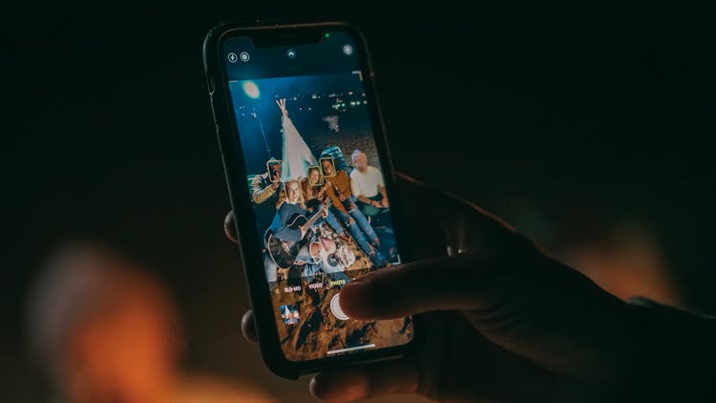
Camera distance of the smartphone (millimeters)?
Approx. 415 mm
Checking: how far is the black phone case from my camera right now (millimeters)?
Approx. 400 mm
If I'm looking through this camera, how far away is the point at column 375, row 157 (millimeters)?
Approx. 429 mm
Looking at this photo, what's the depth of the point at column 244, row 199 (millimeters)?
Approx. 401 mm
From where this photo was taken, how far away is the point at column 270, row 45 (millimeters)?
Approx. 427 mm
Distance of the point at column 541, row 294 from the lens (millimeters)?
Approx. 411 mm
